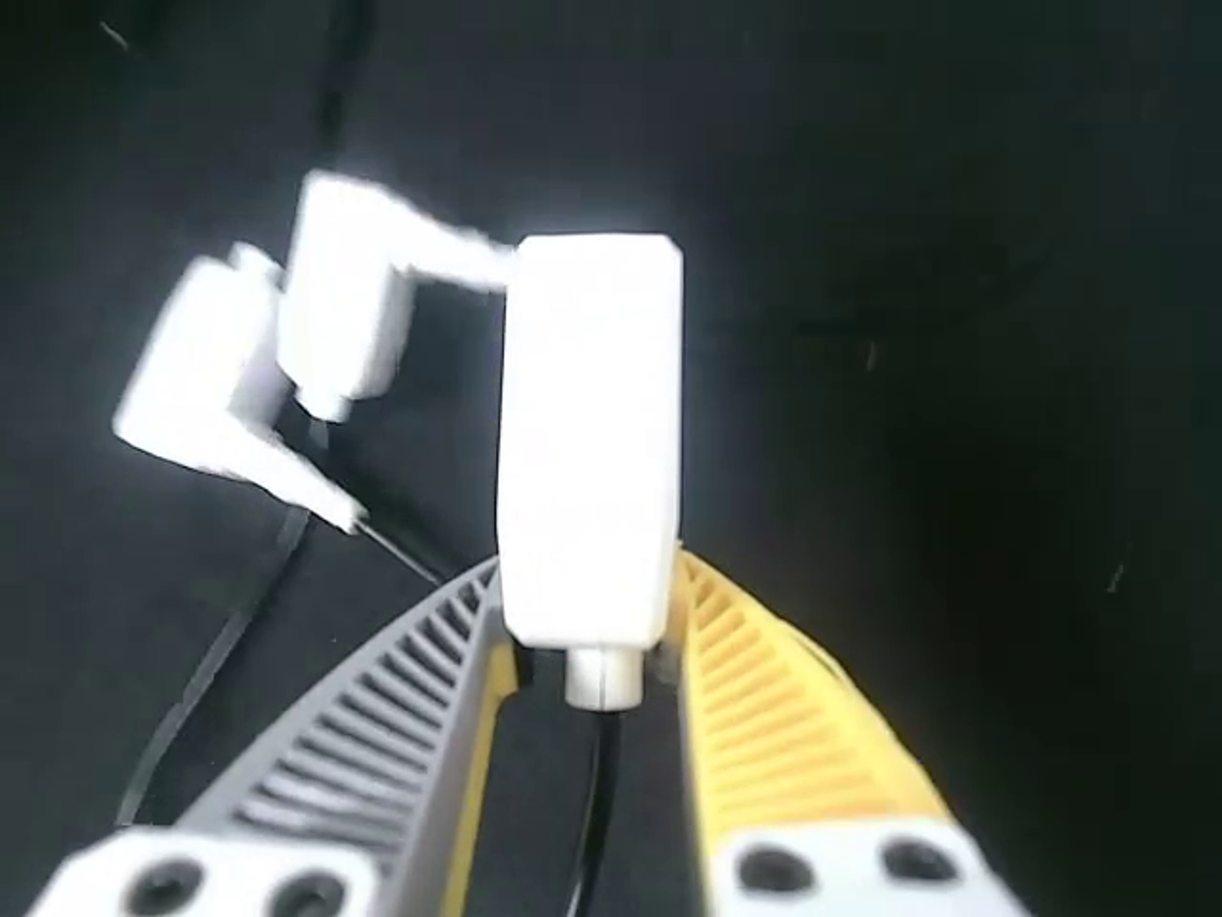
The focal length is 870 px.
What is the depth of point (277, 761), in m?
0.087
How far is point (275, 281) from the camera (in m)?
0.221
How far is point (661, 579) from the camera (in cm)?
10.8
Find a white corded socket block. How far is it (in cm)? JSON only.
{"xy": [587, 488], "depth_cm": 10.7}
